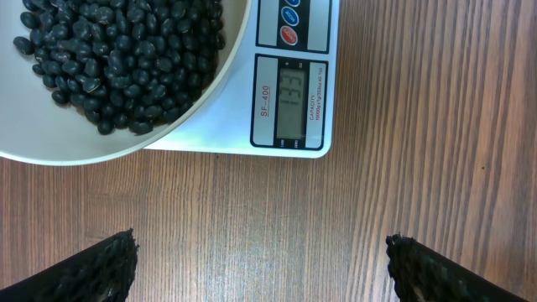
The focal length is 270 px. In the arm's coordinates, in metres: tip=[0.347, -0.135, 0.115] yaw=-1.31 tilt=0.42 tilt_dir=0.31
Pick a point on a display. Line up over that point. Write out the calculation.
Display: pixel (289, 131)
Spot straight below the gripper: (271, 188)
Gap right in the image ~ 0.013 m
Gap up in the image ~ 0.046 m
Image right, in the arm's axes = (cos(yaw), sin(yaw)) = (cos(-1.31), sin(-1.31)) = (0.258, -0.966)
Image up, in the arm's axes = (-sin(yaw), cos(yaw)) = (0.966, 0.258)
Move = gap right * image right + gap up * image up = 0.013 * (0.258, -0.966) + 0.046 * (0.966, 0.258) = (0.048, -0.001) m
Target = tip + move = (0.347, -0.135) + (0.048, -0.001) = (0.395, -0.136) m
Distance to move = sqrt(0.048**2 + (-0.001)**2) = 0.048 m
Already lined up (within 0.02 m)? 0.048 >= 0.02, so no
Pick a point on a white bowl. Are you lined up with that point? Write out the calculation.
White bowl: pixel (49, 137)
Spot straight below the gripper: (271, 188)
Gap right in the image ~ -0.119 m
Gap up in the image ~ 0.039 m
Image right, in the arm's axes = (cos(yaw), sin(yaw)) = (cos(-1.31), sin(-1.31)) = (0.258, -0.966)
Image up, in the arm's axes = (-sin(yaw), cos(yaw)) = (0.966, 0.258)
Move = gap right * image right + gap up * image up = -0.119 * (0.258, -0.966) + 0.039 * (0.966, 0.258) = (0.007, 0.125) m
Target = tip + move = (0.347, -0.135) + (0.007, 0.125) = (0.354, -0.010) m
Distance to move = sqrt(0.007**2 + 0.125**2) = 0.125 m
Lined up (within 0.02 m)? 0.125 >= 0.02, so no
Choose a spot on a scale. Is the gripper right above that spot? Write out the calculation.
Scale: pixel (267, 118)
Spot straight below the gripper: (271, 188)
Gap right in the image ~ -0.004 m
Gap up in the image ~ 0.055 m
Image right, in the arm's axes = (cos(yaw), sin(yaw)) = (cos(-1.31), sin(-1.31)) = (0.258, -0.966)
Image up, in the arm's axes = (-sin(yaw), cos(yaw)) = (0.966, 0.258)
Move = gap right * image right + gap up * image up = -0.004 * (0.258, -0.966) + 0.055 * (0.966, 0.258) = (0.052, 0.018) m
Target = tip + move = (0.347, -0.135) + (0.052, 0.018) = (0.399, -0.117) m
Distance to move = sqrt(0.052**2 + 0.018**2) = 0.055 m
Lined up (within 0.02 m)? 0.055 >= 0.02, so no
